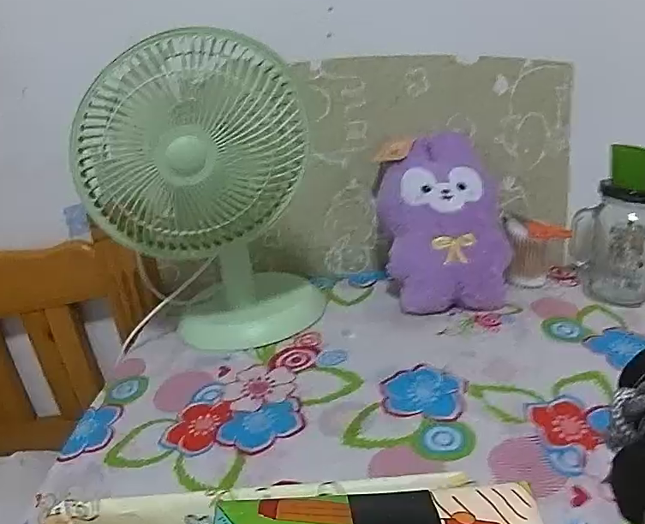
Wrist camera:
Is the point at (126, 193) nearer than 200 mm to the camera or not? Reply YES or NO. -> NO
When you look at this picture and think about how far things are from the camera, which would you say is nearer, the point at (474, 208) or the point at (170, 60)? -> the point at (170, 60)
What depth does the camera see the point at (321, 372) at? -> approximately 482 mm
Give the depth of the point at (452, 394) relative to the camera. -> approximately 422 mm
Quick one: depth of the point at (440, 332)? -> approximately 529 mm
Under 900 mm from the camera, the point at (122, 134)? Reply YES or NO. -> YES
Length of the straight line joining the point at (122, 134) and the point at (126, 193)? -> approximately 53 mm
